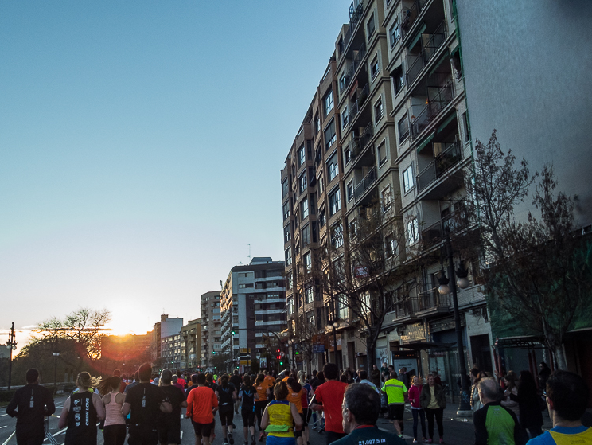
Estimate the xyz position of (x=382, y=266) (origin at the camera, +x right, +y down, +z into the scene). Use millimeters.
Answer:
(4282, 2186, 28317)

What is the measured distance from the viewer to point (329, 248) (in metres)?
33.9

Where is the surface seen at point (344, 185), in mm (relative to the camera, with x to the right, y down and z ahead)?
(3726, -2820, 44385)

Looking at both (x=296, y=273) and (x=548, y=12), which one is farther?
(x=296, y=273)

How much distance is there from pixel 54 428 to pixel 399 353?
16710 millimetres

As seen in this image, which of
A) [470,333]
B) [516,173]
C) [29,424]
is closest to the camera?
[29,424]

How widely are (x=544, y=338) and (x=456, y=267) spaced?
33.8ft

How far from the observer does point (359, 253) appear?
28.8 m

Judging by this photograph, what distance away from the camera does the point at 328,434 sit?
26.9ft

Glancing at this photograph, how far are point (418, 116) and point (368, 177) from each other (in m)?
8.50

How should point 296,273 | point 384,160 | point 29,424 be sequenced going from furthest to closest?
point 296,273 > point 384,160 > point 29,424

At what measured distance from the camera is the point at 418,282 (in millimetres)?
31512

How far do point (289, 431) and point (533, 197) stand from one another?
15821mm

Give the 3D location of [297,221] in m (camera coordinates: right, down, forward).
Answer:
(0.19, -0.06, 58.45)

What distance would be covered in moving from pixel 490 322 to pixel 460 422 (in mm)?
5594

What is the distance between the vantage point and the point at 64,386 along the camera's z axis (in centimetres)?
4893

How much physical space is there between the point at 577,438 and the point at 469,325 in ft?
84.1

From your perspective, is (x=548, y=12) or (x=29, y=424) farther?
(x=548, y=12)

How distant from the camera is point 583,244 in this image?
17604mm

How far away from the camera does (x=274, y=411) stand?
7211mm

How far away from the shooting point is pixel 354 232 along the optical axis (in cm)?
3066

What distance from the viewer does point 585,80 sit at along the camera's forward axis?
60.0 ft

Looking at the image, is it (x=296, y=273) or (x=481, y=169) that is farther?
(x=296, y=273)
